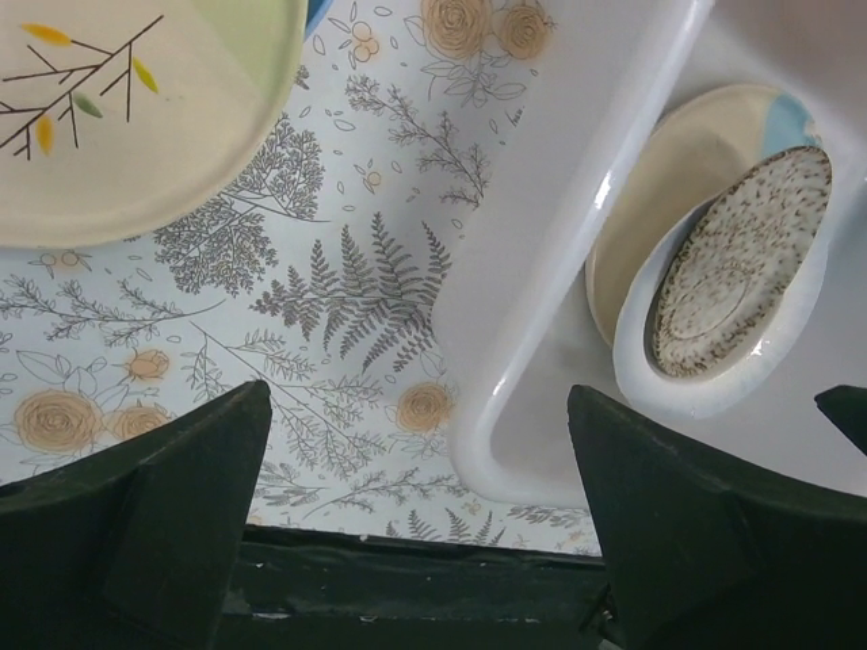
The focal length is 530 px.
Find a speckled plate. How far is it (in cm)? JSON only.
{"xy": [738, 260], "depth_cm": 35.3}
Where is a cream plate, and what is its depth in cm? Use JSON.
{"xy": [706, 145], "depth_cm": 34.8}
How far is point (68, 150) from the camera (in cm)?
20.8
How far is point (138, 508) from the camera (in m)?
0.081
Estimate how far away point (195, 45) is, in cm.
20.3
